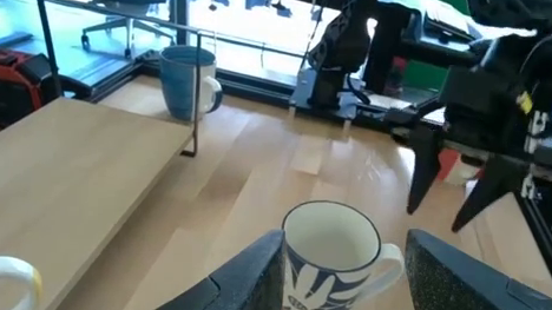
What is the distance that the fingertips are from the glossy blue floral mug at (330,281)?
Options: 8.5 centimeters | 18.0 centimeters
18.0 centimeters
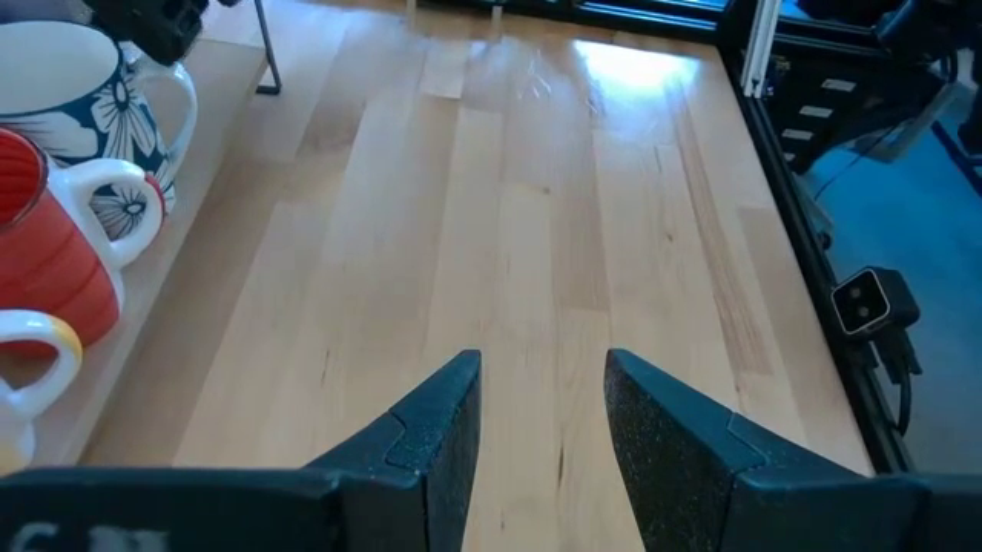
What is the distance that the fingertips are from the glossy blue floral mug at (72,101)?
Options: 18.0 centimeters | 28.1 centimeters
28.1 centimeters
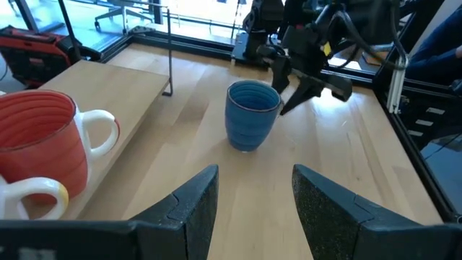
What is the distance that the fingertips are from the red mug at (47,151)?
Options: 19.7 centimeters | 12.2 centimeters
19.7 centimeters
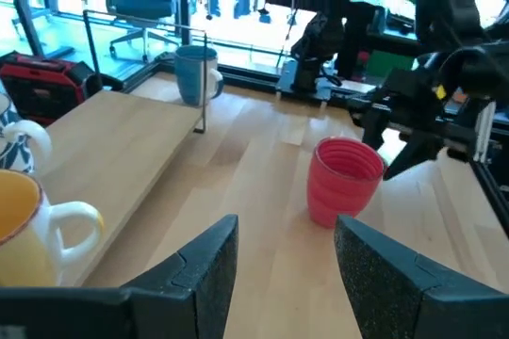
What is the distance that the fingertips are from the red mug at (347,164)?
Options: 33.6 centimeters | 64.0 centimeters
33.6 centimeters
